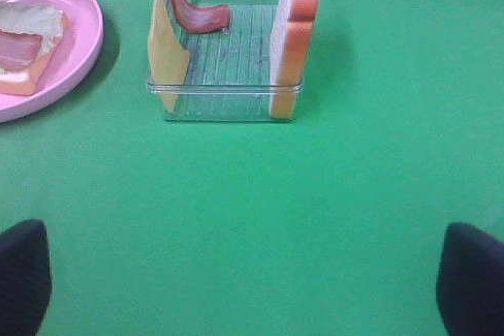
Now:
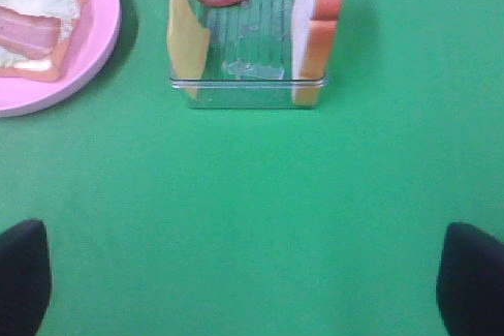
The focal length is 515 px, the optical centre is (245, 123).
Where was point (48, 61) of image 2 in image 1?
[25, 73]
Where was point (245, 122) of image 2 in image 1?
[221, 134]
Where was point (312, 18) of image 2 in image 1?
[289, 19]
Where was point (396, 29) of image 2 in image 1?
[368, 54]
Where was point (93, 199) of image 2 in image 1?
[61, 206]
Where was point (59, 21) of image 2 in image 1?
[41, 37]
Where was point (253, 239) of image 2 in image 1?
[226, 245]
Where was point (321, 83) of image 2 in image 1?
[298, 89]
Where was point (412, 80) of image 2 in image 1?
[385, 98]
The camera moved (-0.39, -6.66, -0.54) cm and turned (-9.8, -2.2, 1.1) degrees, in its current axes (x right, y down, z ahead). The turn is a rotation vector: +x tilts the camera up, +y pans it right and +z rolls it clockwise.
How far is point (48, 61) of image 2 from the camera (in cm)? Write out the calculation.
Match in image 1: (25, 73)
Lens distortion: small
With the camera's turn undone = (25, 73) rotated by (9.8, 2.2, -1.1) degrees = (40, -13)
Shift in y = -13 - 61 = -74 px
Pixels from centre = -13 - 123 = -136 px
Depth = (focal length × move down - pixels from centre × move ahead) / shift = (515 × (-6.66) - (-136) × (-0.54)) / (-74) = (-3429.9 - 73.44) / (-74) = -3503.34 / (-74) = 47.3 cm
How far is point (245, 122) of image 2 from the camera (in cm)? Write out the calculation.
Match in image 1: (221, 134)
Lens distortion: small
With the camera's turn undone = (221, 134) rotated by (9.8, 2.2, -1.1) degrees = (240, 46)
Shift in y = 46 - 122 = -76 px
Pixels from centre = 46 - 123 = -77 px
Depth = (focal length × move down - pixels from centre × move ahead) / shift = (515 × (-6.66) - (-77) × (-0.54)) / (-76) = (-3429.9 - 41.58) / (-76) = -3471.48 / (-76) = 45.7 cm
